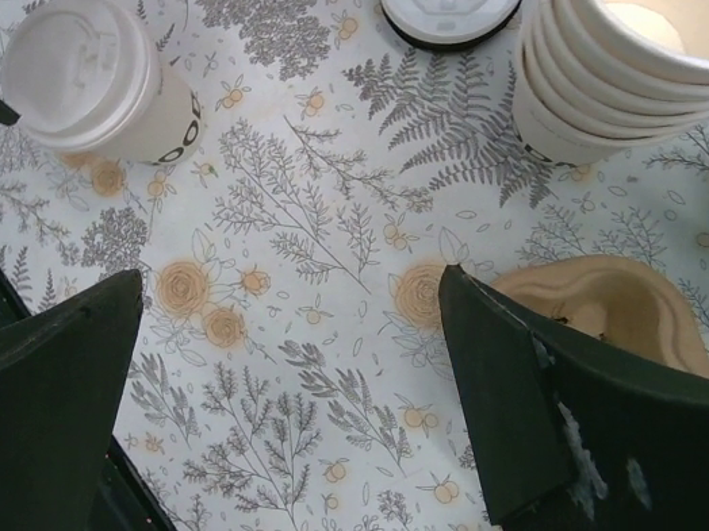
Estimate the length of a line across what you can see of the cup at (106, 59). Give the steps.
Actual size ≈ 8.0 cm
Opposite edges: (95, 152), (114, 3)
Apparent size = √((114 - 95)² + (152 - 3)²) = 150 px
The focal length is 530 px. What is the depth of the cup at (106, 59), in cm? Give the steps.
Depth = focal length × actual size / apparent size = 530 × 8.0 / 150 = 28.3 cm
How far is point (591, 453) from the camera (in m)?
0.074
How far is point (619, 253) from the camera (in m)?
0.319
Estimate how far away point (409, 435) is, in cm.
33.4
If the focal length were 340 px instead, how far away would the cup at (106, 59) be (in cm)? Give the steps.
Depth = focal length × actual size / apparent size = 340 × 8.0 / 150 = 18.1 cm
